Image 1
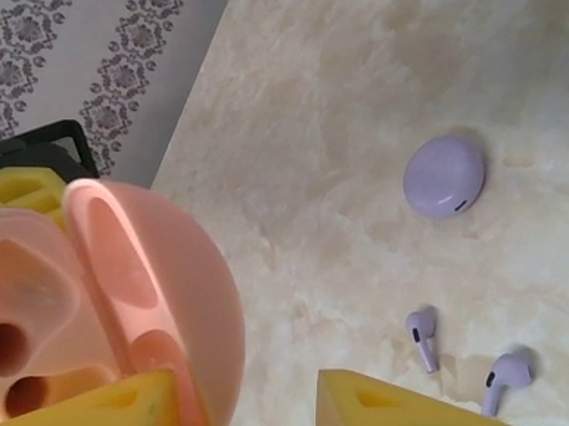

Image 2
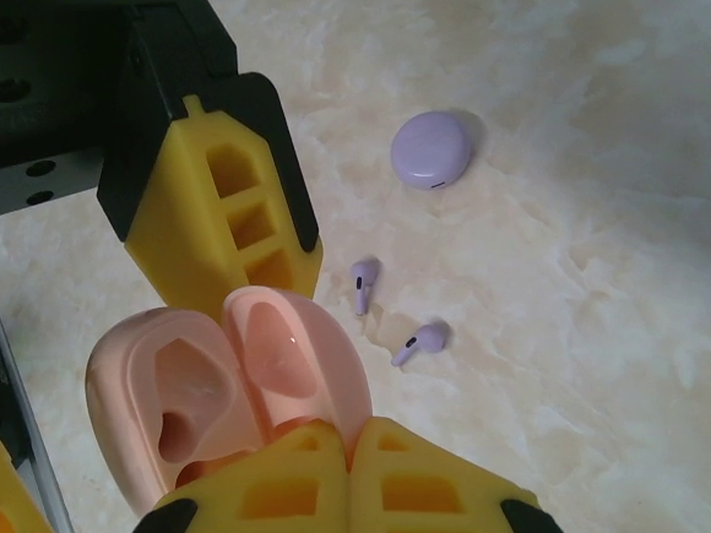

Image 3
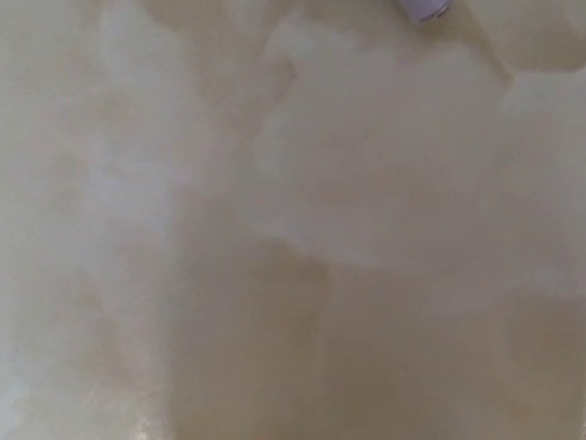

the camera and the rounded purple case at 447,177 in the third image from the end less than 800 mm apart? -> Yes.
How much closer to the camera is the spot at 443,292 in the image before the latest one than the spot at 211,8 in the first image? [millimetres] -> 522
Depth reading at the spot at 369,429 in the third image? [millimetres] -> 89
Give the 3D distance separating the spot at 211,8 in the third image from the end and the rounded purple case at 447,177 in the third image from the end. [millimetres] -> 577
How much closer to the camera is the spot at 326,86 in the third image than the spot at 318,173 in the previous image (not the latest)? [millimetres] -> 264
